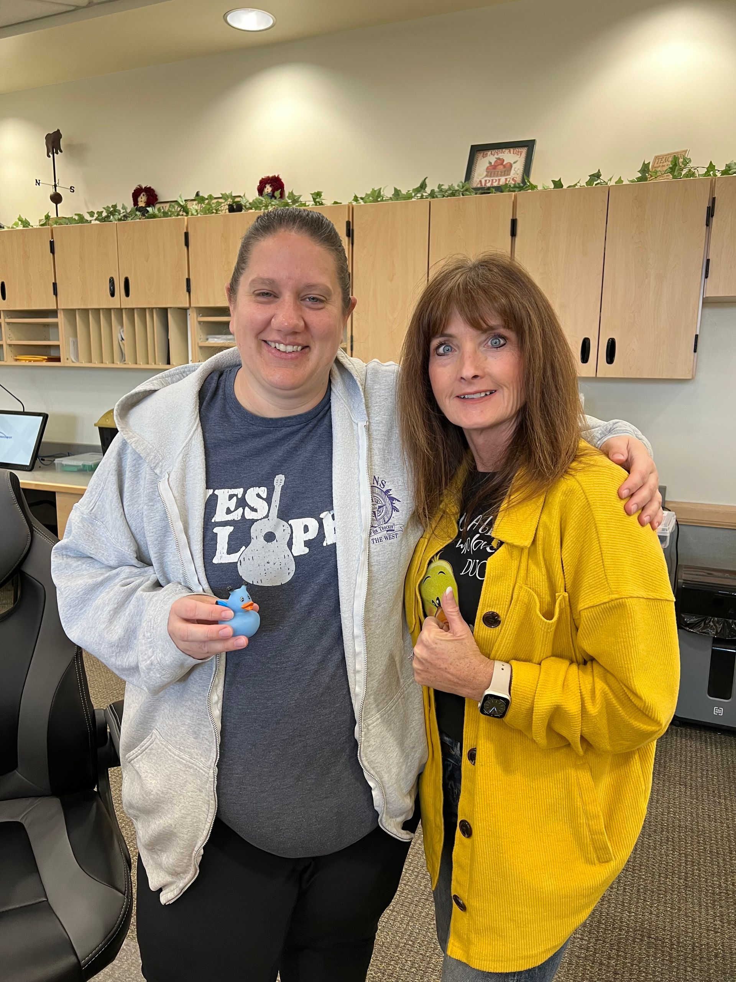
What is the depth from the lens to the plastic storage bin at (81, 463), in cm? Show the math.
Edge pixels: (54, 462), (100, 462)
True size across the view ≈ 28.3 cm
Size in pixels = 100 - 54 = 46 px
Focal length ≈ 670 px
Distance = focal length * true size / size in pixels = 670 * 28.3 / 46 = 412.2 cm
